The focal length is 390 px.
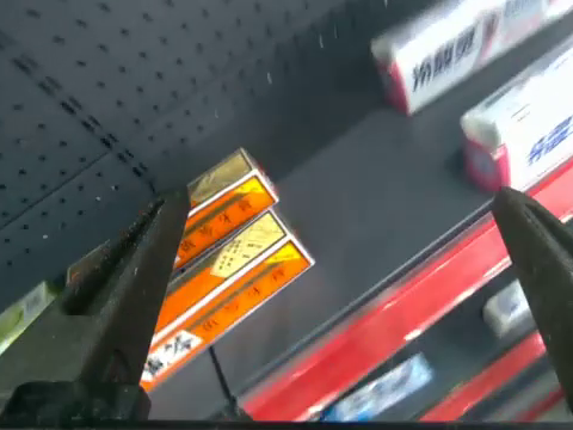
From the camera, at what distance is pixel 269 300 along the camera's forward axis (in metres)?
0.31

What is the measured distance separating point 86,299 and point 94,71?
1.149 ft

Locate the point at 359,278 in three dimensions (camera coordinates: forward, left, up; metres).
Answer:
(0.283, -0.055, -0.047)

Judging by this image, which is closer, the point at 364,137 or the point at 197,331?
the point at 197,331

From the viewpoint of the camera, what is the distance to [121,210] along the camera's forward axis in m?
0.45

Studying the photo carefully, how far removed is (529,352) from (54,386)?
0.68 metres

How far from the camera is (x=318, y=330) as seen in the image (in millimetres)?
274

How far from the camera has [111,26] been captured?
35.6 cm

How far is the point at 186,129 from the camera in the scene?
0.45m

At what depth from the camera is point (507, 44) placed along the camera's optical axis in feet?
1.13

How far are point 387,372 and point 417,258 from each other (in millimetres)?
431

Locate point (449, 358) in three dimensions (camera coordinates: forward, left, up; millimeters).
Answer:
(616, -268, -236)

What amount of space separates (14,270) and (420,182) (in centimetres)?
44.9

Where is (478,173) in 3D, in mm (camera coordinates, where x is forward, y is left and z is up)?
(273, -139, 30)

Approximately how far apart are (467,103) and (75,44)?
0.35 metres

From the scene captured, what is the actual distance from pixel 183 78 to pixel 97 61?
0.08 metres

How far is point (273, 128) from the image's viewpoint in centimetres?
43.4

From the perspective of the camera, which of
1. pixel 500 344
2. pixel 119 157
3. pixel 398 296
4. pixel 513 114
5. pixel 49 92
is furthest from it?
pixel 500 344

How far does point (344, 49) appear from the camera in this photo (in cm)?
47.4

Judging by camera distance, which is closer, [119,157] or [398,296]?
[398,296]

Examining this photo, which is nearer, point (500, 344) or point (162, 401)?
point (162, 401)

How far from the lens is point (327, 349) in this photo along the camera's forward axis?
27.2cm

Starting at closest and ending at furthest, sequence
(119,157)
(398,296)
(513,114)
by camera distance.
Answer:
(513,114) → (398,296) → (119,157)
